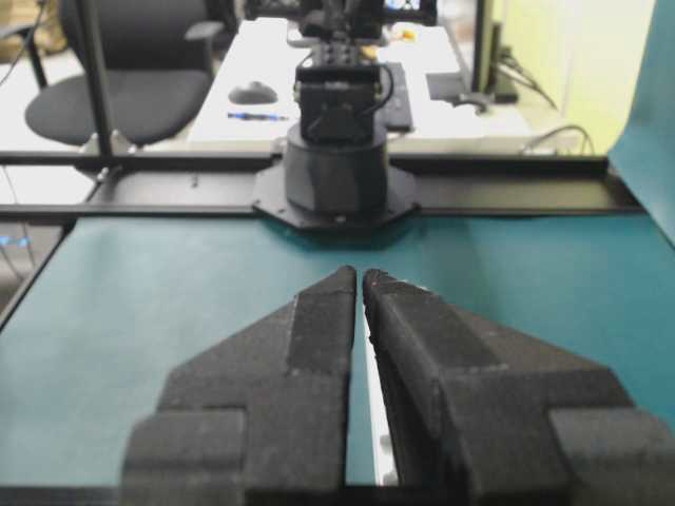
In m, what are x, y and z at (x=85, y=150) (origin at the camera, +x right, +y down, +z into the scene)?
(-0.361, -0.165, 1.001)

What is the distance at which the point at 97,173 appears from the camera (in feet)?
3.193

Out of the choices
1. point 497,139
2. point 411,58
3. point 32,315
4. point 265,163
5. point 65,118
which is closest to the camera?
point 32,315

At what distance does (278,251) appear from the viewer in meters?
0.791

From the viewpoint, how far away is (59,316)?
0.680 meters

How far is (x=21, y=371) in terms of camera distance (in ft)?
1.998

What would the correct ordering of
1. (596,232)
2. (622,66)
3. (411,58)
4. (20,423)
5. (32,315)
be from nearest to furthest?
(20,423) < (32,315) < (596,232) < (411,58) < (622,66)

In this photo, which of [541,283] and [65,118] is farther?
[65,118]

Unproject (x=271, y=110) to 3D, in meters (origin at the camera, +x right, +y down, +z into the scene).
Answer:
(-0.109, -0.270, 1.212)

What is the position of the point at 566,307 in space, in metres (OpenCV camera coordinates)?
(0.236, 0.045, 0.692)

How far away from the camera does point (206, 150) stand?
1064 millimetres

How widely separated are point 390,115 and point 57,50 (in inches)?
110.50

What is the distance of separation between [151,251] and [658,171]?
61.7 cm

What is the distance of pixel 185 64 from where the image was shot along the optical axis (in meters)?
2.213

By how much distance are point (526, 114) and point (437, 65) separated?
0.941 ft

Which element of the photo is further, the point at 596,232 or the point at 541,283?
the point at 596,232

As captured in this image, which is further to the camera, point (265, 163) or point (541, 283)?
point (265, 163)

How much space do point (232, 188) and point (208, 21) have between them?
1430 millimetres

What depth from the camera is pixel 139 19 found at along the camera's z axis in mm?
2128

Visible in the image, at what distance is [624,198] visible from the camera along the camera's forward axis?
2.944 feet

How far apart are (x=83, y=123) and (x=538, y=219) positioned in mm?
1525

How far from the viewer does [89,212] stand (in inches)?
33.85

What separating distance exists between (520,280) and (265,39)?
113.5cm
